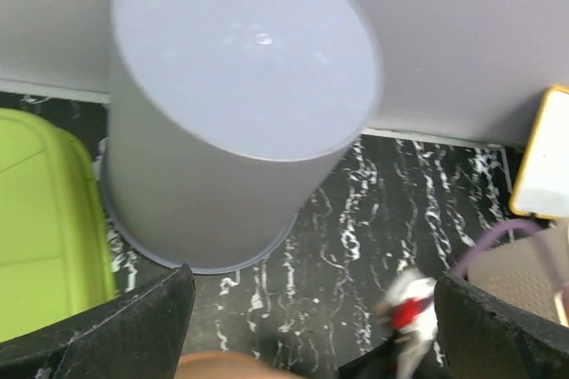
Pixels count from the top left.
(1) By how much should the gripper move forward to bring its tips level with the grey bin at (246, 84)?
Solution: 16 cm
